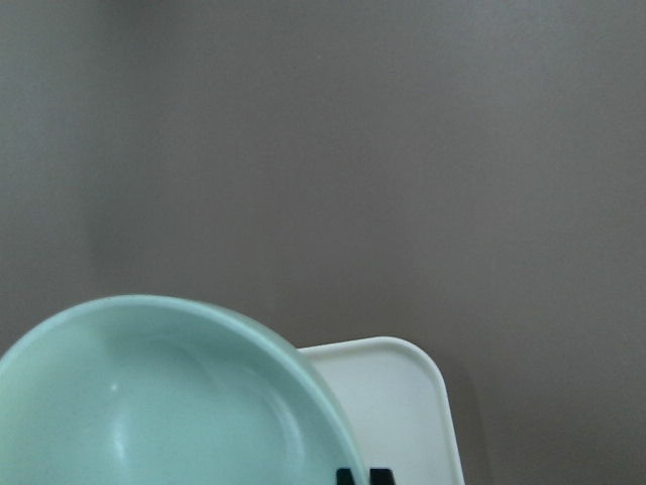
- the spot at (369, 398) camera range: 29.3 cm.
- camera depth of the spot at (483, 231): 27.9 cm.
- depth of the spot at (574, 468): 26.7 cm.
